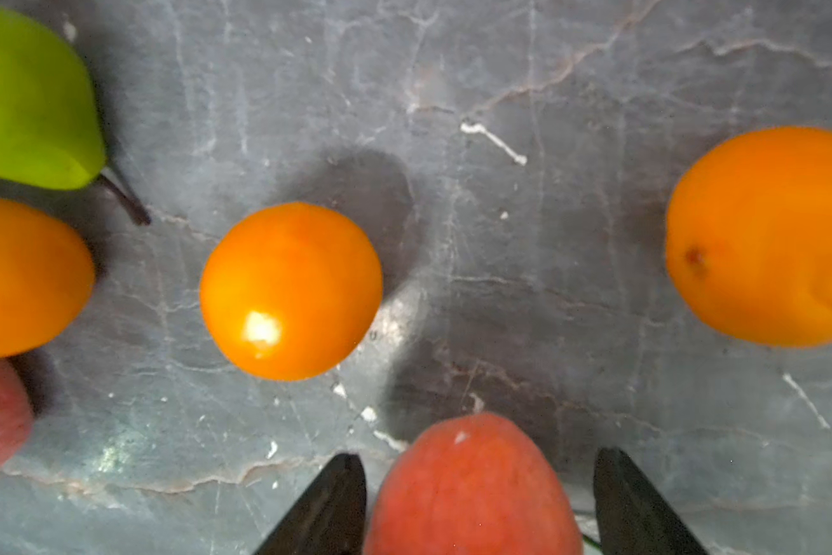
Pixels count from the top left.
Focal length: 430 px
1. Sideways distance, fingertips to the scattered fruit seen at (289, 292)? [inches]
Left by 1.3 inches
